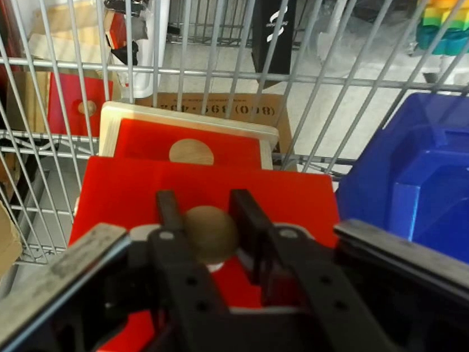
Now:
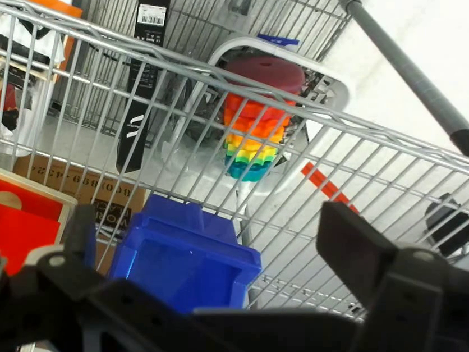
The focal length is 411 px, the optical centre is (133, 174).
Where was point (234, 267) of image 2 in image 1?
out of view
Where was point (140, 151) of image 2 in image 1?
[285, 56]
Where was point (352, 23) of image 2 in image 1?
out of view
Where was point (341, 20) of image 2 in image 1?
out of view
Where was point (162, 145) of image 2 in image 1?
[318, 38]
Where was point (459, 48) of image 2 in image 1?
out of view
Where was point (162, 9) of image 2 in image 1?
out of view
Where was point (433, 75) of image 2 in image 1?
out of view
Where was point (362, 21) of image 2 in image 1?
out of view
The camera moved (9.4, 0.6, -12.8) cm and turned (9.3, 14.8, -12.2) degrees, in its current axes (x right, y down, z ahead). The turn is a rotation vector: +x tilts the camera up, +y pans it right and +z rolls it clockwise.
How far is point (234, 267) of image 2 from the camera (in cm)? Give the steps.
Same point in image 1: out of view, so can't triangulate
Depth by eye ≈ 42.6 cm
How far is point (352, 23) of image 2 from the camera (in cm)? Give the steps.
Same point in image 1: out of view, so can't triangulate
Depth by eye ≈ 95.5 cm
